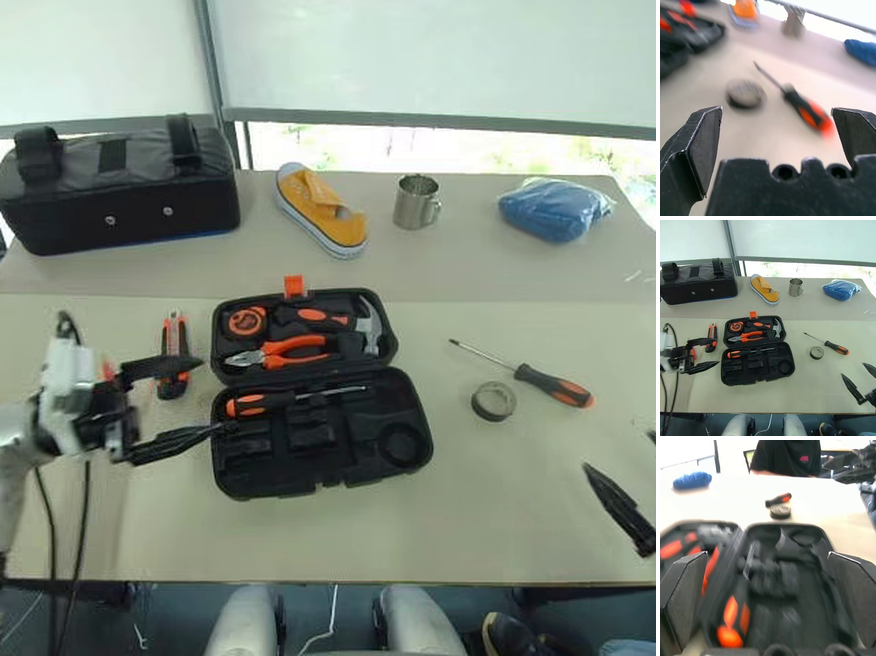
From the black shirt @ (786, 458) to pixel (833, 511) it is six hundred ninety-one millimetres.
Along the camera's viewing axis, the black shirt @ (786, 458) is one thousand two millimetres out.
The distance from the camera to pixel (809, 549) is two hundred eighty-two millimetres.
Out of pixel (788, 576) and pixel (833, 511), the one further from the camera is pixel (833, 511).
